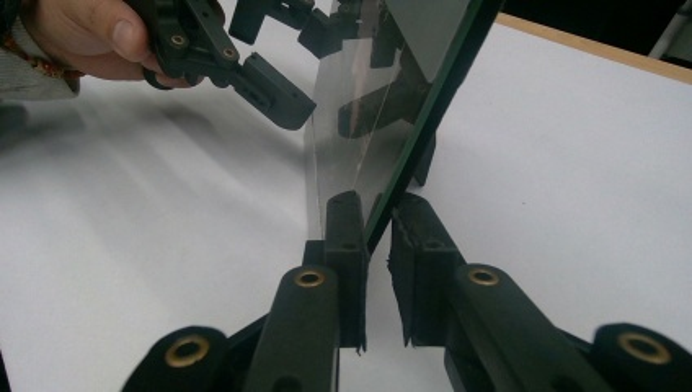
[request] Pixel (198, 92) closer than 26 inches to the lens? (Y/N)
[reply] Y
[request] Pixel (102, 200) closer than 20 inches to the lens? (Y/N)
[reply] Y
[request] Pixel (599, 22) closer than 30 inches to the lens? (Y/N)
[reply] N
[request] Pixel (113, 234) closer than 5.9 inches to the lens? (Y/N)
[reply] N
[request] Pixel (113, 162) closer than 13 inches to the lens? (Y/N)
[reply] Y
